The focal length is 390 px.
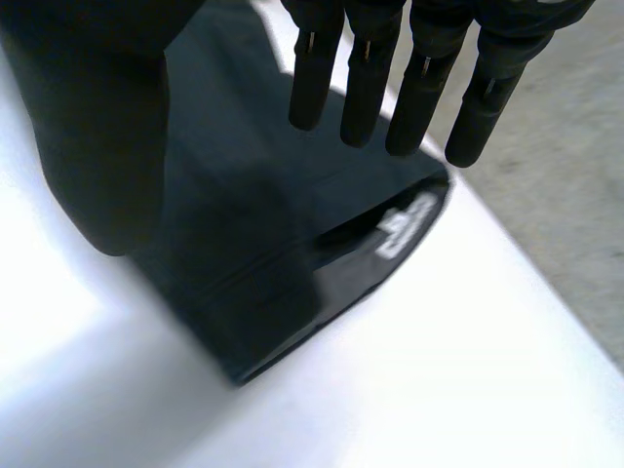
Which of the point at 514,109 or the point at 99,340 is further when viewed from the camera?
the point at 514,109

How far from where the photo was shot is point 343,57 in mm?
693

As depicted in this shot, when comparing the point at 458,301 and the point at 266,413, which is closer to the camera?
the point at 266,413

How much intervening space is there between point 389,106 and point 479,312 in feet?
1.321

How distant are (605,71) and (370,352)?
532mm

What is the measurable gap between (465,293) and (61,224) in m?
0.405

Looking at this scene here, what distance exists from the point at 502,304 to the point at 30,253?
1.619 ft

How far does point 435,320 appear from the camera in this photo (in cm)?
38.5

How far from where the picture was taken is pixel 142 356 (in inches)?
8.48

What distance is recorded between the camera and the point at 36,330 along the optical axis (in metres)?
0.195

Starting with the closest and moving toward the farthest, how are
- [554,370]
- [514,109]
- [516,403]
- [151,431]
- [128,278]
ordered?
[151,431] < [128,278] < [516,403] < [554,370] < [514,109]

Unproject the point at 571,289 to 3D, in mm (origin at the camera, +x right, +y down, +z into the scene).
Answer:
(423, 94, 612)

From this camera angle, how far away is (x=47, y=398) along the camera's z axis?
0.182 m

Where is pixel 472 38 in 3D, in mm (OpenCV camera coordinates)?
(272, -320, 632)

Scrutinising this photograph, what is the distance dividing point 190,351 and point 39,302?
8.5 centimetres

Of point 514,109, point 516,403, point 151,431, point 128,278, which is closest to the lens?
point 151,431

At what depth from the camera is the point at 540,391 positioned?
42.2 centimetres

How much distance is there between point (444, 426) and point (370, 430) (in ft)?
0.260

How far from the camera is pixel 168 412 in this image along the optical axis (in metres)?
0.207

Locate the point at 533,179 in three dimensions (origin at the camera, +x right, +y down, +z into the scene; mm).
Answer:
(363, -82, 615)

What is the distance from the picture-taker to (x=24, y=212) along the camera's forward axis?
0.737ft

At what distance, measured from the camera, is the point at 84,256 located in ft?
0.749

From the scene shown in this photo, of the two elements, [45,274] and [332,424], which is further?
[332,424]
